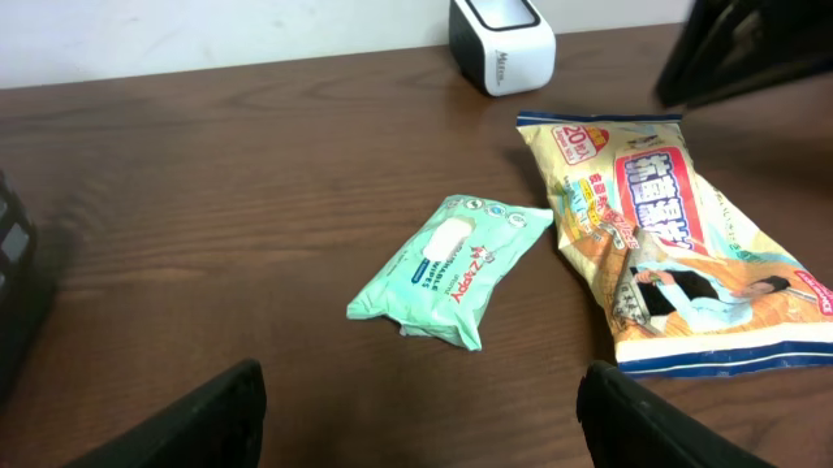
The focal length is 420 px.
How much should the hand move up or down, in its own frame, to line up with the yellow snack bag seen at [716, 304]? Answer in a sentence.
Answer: Shift 5.3 cm down.
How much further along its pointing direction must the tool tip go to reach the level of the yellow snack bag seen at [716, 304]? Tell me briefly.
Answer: About 10.5 cm.
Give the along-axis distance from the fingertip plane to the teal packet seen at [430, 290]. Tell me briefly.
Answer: About 13.5 cm.
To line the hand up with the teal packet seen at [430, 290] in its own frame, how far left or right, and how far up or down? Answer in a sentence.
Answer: You'd move 0.7 cm right and 6.4 cm down.
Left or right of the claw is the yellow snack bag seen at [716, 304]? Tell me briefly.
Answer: right
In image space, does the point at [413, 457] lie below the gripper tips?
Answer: Yes.
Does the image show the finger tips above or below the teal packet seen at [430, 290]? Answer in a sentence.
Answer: The finger tips appear below the teal packet seen at [430, 290] in the image.
